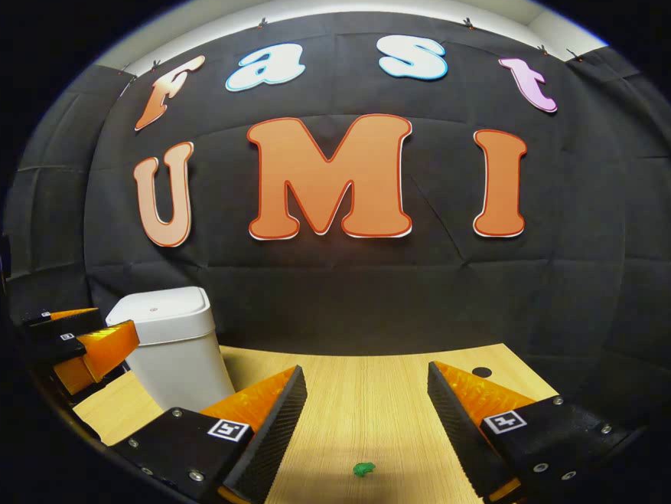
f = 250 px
Tell me how far into the scene point [271, 351] sits, measured from the camera. Report lengths in centimeters. Answer in a sentence. The camera sees point [271, 351] at a depth of 70.8 cm.
Checking: how far is point [489, 132] from my camera right now, in centimeters? Answer in a sentence. Point [489, 132] has a depth from the camera of 50.4 cm.
Find the distance between point [447, 231] and the camera. Report lengths in centimeters. Answer in a sentence. The camera's distance to point [447, 231] comes out to 57.8 cm.
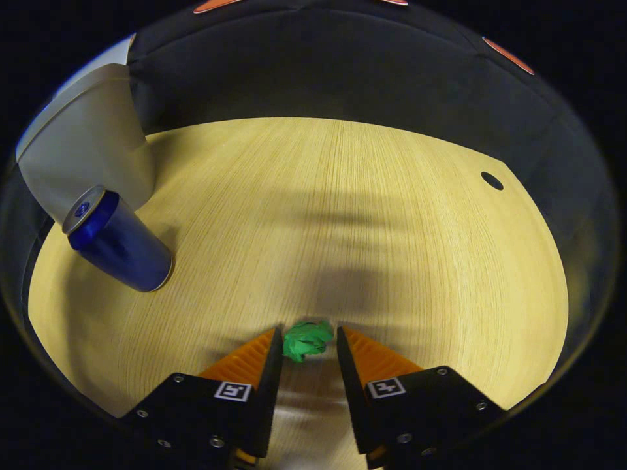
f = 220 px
Tell me how far into the scene point [216, 313] sits, measured from the camera. Report lengths in centimeters. Answer in a sentence. The camera sees point [216, 313] at a depth of 17.7 cm.
Checking: how far is point [216, 238] from my camera right now, in centimeters? Answer in a sentence. Point [216, 238] has a depth from the camera of 23.2 cm.
Find the distance between point [219, 207] and the camera. Report lengths in centimeters. Answer in a sentence. The camera's distance to point [219, 207] comes out to 26.4 cm.
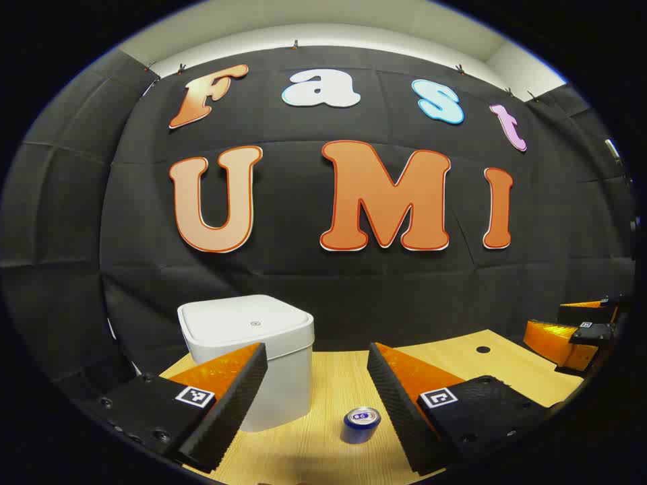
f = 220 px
Tell me how far into the scene point [179, 355] sits, measured from the camera. Report lengths in centimeters. Answer in a sentence. The camera sees point [179, 355] at a depth of 58.7 cm.
Checking: how far is point [236, 366] from my camera right now, in centimeters? Answer in a sentence. Point [236, 366] has a depth from the camera of 9.7 cm.
Find the distance between point [179, 261] and the camera. Report lengths in centimeters. Answer in a sentence. The camera's distance to point [179, 261] comes out to 57.0 cm.
